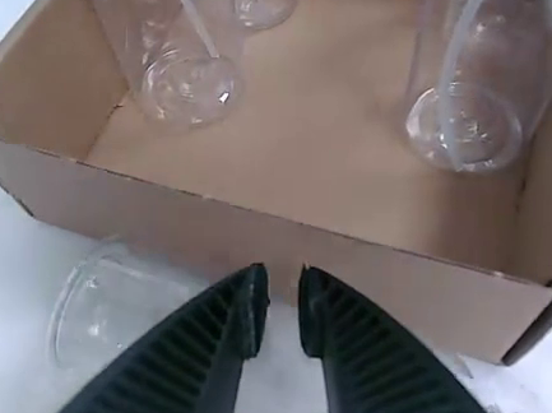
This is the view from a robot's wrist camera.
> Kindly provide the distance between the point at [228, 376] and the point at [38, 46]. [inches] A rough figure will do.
Approx. 5 in.
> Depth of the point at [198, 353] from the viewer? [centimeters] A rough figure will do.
Approx. 11 cm.
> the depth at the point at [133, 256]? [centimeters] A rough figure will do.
Approx. 19 cm.
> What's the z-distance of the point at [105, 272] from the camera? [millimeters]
Approx. 189 mm.
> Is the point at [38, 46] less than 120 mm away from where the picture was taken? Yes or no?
No.
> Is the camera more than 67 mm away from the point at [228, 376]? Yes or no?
Yes.
